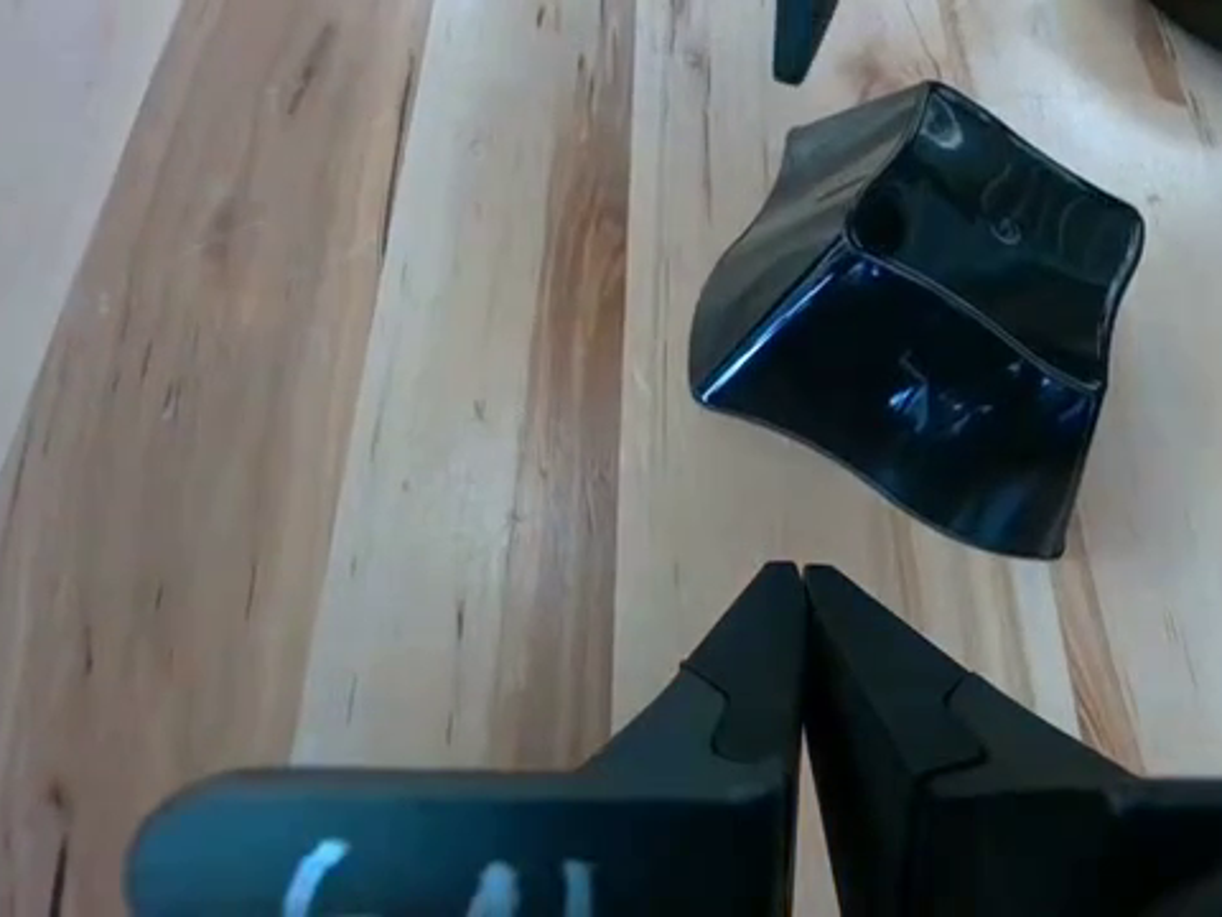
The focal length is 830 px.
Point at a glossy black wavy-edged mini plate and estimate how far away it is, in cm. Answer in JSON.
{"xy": [915, 291], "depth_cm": 13.8}
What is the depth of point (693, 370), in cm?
15.6
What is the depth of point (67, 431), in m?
0.119
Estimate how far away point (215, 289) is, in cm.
13.5
